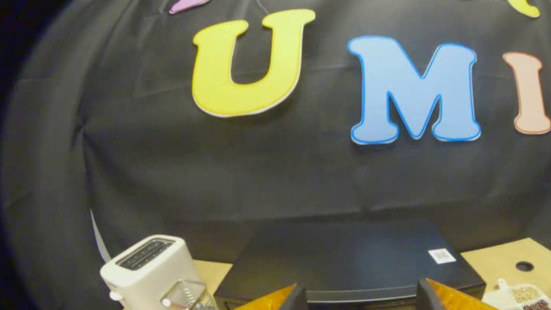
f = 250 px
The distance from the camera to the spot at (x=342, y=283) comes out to 9.2 in.
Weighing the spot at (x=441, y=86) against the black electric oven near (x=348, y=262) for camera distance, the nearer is the black electric oven near (x=348, y=262).
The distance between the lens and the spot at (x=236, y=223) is 23.3 in.
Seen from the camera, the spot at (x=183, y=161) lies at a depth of 24.4 in.
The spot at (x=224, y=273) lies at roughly 22.1 in from the camera.
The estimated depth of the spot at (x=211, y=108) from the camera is 23.5 in.
